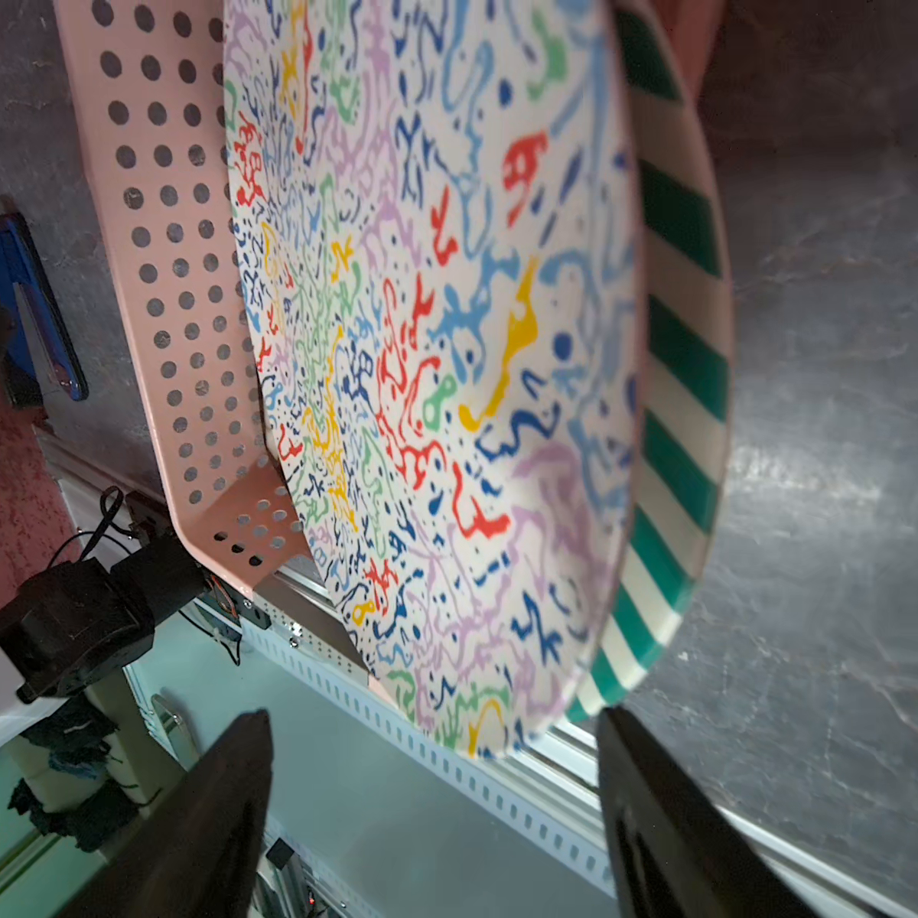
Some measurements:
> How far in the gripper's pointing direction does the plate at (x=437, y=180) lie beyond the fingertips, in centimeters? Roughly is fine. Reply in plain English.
Along the tool axis, the plate at (x=437, y=180) sits beyond the tool tip by 6 cm.
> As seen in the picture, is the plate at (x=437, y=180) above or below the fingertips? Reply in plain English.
The plate at (x=437, y=180) appears above the fingertips in the picture.
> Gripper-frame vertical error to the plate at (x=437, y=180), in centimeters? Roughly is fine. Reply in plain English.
For the arm to point straight at the plate at (x=437, y=180), its up/down shift in the gripper's frame is 9 cm up.
